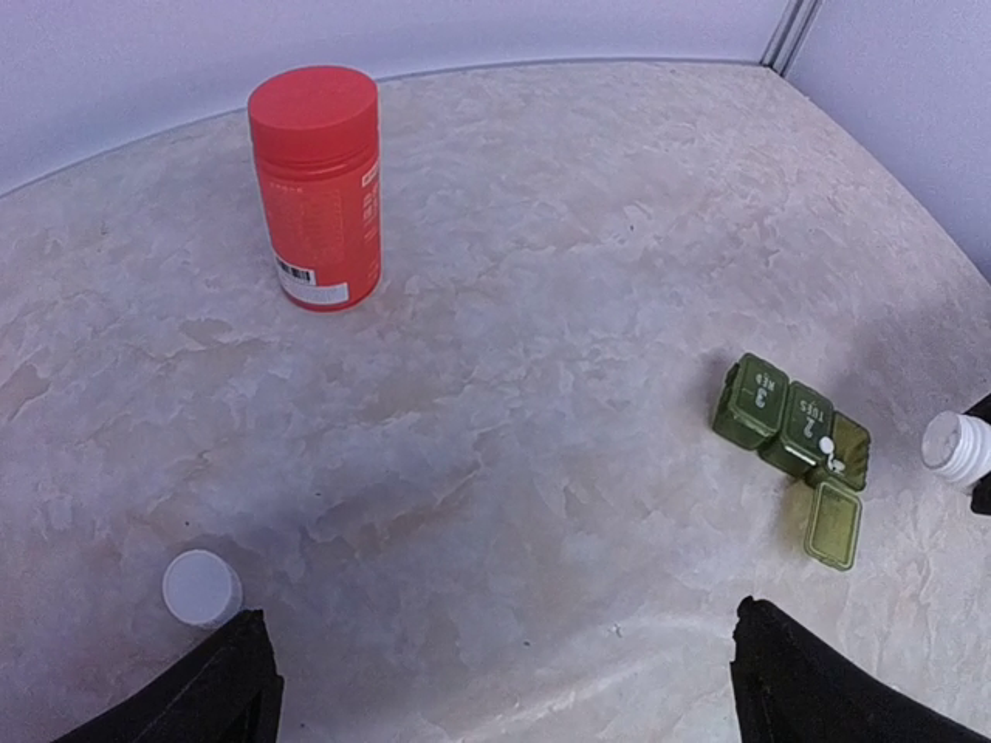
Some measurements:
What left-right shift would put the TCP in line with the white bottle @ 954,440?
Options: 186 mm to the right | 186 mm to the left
186 mm to the right
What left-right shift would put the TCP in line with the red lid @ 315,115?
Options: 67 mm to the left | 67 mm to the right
67 mm to the left
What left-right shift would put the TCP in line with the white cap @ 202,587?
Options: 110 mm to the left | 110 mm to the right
110 mm to the left
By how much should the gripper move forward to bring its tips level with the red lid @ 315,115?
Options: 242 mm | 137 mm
137 mm
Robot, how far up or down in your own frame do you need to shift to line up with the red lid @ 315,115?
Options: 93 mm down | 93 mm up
93 mm up
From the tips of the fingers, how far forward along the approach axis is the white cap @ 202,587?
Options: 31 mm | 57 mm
57 mm
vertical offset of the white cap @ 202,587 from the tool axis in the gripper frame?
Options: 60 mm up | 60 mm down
60 mm down
